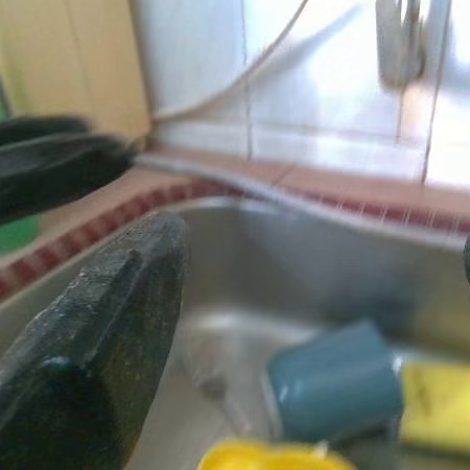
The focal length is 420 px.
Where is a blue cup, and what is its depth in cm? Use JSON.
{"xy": [335, 383], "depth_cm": 30.6}
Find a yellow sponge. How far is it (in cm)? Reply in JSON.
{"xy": [461, 409], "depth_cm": 32.4}
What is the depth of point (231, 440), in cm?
33.7
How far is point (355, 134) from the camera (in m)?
0.41
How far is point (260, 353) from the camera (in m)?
0.41
